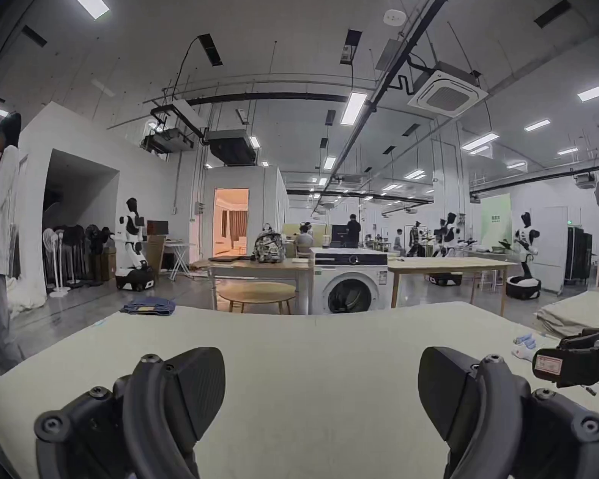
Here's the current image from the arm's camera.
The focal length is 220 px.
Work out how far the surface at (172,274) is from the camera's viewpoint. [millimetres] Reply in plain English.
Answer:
The z-distance from the camera to the surface at (172,274) is 4006 mm.
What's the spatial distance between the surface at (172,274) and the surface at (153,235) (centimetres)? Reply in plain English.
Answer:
The distance from the surface at (172,274) to the surface at (153,235) is 123.3 cm.
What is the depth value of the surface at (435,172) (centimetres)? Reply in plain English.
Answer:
Along the camera's viewing axis, the surface at (435,172) is 614.7 cm out.
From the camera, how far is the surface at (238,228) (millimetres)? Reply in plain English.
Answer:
The surface at (238,228) sits 6684 mm from the camera.
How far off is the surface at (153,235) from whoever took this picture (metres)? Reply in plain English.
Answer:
In this image, the depth of the surface at (153,235) is roughly 4.433 m.
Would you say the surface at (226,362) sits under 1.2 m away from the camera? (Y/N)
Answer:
Y.
